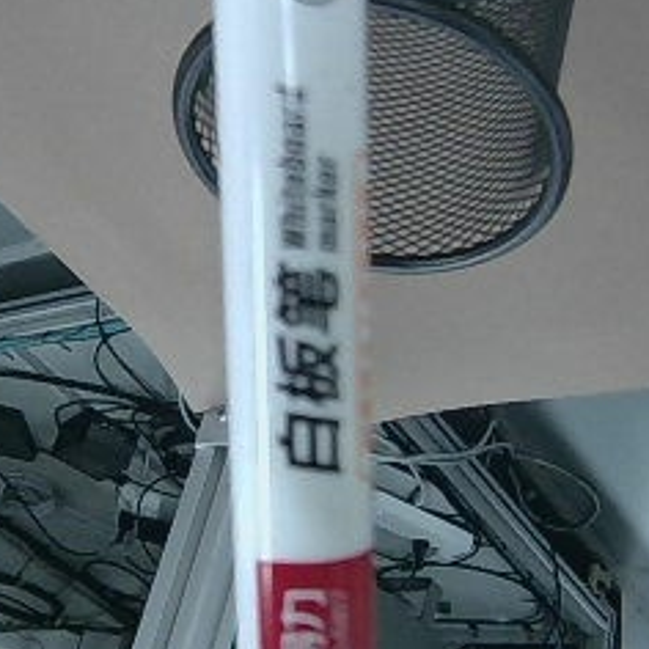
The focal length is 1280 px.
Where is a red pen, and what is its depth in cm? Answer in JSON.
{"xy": [290, 408], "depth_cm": 11.8}
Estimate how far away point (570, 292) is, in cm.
47.6
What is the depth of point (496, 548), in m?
2.318
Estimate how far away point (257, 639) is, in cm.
12.3
